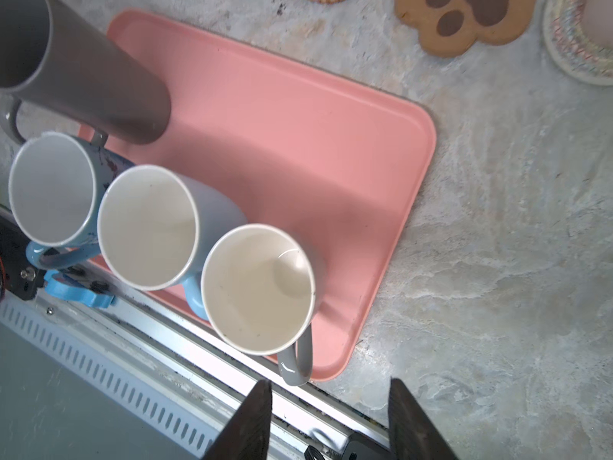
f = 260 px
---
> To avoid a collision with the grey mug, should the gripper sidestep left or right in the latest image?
right
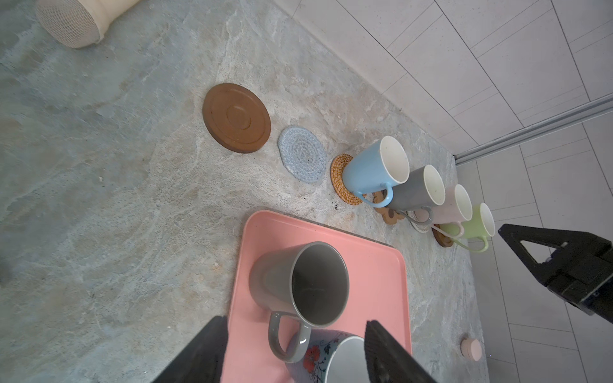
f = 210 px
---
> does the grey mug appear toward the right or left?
right
